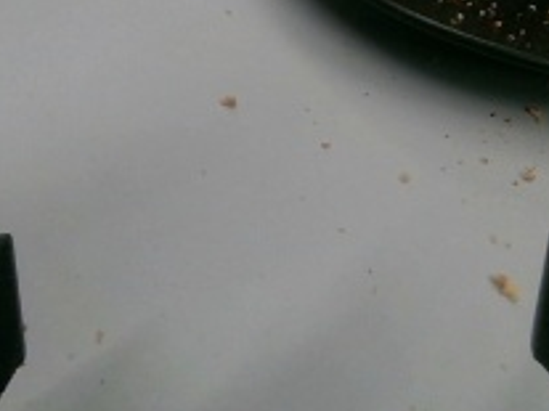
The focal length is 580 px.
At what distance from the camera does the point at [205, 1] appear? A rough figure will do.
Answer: 21 cm
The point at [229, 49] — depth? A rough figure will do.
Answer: 19 cm
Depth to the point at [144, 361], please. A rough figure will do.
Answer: 12 cm
